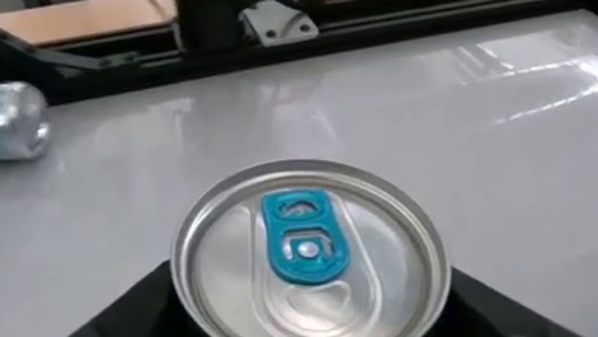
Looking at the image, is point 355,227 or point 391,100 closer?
point 355,227

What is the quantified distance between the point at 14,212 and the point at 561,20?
1.618 ft

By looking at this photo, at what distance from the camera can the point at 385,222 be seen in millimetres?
100

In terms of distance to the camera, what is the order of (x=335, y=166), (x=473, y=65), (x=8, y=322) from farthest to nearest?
1. (x=473, y=65)
2. (x=8, y=322)
3. (x=335, y=166)

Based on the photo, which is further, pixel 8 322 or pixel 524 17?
pixel 524 17

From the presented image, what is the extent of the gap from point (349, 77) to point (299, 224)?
0.333 meters

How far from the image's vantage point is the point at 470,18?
1.551ft

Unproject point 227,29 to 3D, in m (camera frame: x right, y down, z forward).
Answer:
(-0.058, -0.111, 0.400)

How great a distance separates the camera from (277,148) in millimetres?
351

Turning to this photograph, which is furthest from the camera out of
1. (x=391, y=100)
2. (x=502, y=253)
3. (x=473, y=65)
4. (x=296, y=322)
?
(x=473, y=65)

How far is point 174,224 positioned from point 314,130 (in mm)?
128

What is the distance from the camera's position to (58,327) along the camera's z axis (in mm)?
245

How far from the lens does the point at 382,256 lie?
94 millimetres

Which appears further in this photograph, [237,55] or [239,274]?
[237,55]

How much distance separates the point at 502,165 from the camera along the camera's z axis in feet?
1.115

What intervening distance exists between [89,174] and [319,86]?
19.2 cm

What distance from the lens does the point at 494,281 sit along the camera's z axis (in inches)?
10.68

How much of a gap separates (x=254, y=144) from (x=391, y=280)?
27.2cm

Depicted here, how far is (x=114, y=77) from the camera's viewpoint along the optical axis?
0.388 m

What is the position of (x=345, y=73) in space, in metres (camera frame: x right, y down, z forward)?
(0.037, -0.079, 0.422)

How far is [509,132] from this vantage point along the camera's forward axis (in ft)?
1.198

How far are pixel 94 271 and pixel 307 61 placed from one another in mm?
256

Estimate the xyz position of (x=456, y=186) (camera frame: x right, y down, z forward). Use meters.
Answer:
(0.101, 0.012, 0.325)
